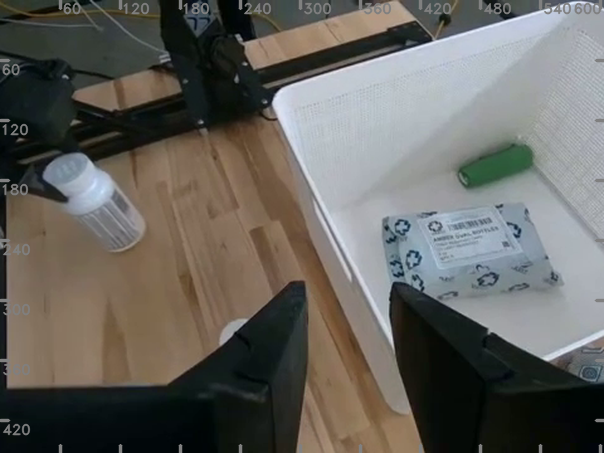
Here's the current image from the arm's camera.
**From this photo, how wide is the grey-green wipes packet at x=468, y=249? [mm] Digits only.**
110

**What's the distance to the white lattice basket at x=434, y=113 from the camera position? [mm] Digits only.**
478

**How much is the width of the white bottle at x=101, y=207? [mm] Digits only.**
59

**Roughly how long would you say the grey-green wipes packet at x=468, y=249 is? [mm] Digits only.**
177

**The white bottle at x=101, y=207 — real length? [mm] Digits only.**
141

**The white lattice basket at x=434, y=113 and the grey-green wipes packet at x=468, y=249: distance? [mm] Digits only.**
164

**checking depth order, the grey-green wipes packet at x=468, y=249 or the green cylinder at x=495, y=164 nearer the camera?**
grey-green wipes packet

